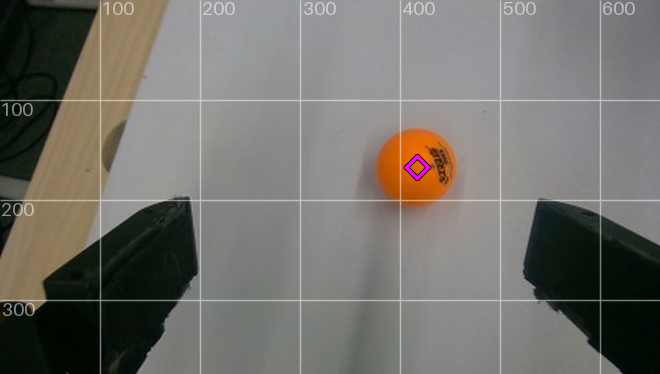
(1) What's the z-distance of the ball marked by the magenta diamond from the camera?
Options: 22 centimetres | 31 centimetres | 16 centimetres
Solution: 16 centimetres
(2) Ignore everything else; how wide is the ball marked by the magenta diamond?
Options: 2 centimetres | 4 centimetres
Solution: 4 centimetres
